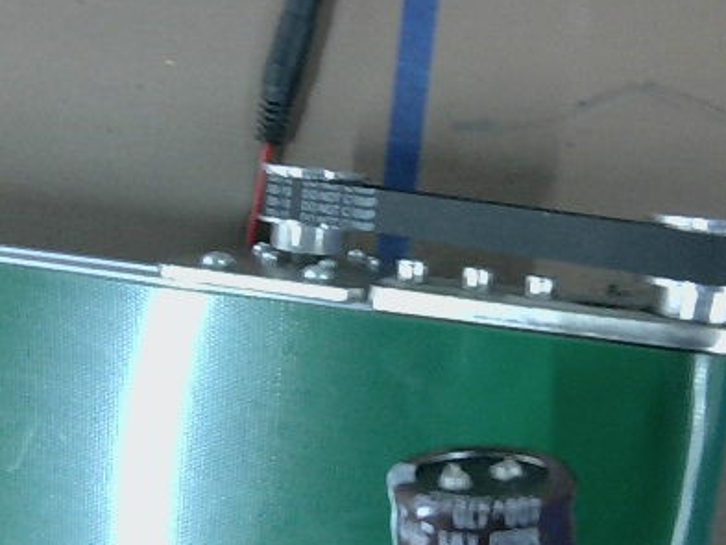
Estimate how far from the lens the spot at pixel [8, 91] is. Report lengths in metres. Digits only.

0.279

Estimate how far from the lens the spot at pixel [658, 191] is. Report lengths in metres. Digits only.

0.234

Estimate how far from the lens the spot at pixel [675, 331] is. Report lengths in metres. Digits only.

0.171

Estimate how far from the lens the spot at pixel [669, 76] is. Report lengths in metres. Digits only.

0.231

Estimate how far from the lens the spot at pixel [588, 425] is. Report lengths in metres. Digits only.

0.178

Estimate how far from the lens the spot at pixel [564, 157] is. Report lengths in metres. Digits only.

0.240

